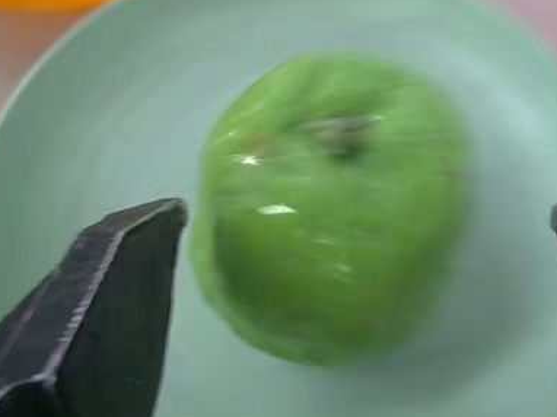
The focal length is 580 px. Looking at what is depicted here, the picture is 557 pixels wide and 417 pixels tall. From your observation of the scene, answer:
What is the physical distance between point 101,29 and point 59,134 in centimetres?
3.7

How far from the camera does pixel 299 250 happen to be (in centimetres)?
10.3

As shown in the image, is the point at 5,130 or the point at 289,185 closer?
the point at 289,185

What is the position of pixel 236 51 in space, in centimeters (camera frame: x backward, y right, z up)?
(-20.3, -1.5, 5.6)

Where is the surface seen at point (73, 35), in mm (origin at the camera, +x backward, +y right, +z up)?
(-183, -64, 55)

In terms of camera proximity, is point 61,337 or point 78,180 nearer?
point 61,337

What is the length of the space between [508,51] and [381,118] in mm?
115

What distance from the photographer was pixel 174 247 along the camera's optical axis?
94 millimetres

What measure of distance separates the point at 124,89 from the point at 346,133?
0.11m

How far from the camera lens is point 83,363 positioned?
0.217 feet

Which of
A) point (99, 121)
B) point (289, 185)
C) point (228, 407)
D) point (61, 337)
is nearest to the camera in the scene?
point (61, 337)

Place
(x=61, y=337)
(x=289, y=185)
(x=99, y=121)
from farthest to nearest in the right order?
(x=99, y=121) > (x=289, y=185) > (x=61, y=337)

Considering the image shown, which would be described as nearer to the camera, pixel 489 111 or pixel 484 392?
pixel 484 392

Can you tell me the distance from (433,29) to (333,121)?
4.63 inches

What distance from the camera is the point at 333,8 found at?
209 mm

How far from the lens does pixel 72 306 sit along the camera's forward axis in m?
0.07

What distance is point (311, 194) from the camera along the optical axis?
103 millimetres

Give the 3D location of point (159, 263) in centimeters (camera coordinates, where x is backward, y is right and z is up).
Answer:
(-9.0, -1.8, -0.8)

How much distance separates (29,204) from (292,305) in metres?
0.10

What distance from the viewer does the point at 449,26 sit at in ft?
0.67

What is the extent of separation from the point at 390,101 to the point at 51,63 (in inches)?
4.55

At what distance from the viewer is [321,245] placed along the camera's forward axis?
4.05 inches

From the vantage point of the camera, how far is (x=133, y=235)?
0.264ft
